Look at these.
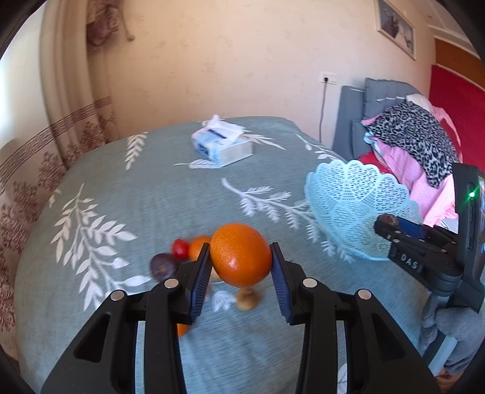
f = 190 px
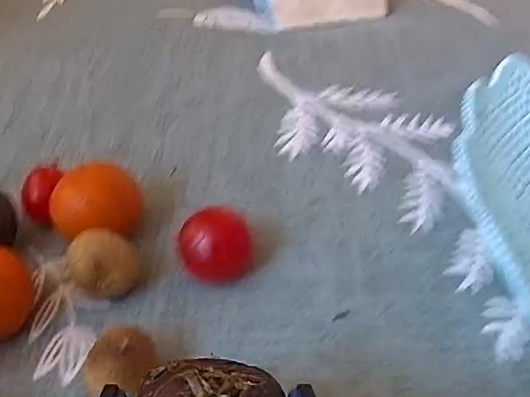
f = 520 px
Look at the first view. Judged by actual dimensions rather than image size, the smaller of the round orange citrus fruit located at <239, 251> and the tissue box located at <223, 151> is the round orange citrus fruit.
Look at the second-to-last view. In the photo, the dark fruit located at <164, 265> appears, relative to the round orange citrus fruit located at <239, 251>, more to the left.
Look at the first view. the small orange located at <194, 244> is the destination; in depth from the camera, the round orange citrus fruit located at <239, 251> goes farther
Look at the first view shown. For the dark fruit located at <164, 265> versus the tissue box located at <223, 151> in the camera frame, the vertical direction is down.
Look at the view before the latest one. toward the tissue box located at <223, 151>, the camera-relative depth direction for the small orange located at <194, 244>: farther
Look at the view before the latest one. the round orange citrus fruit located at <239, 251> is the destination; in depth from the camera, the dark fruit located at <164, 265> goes closer
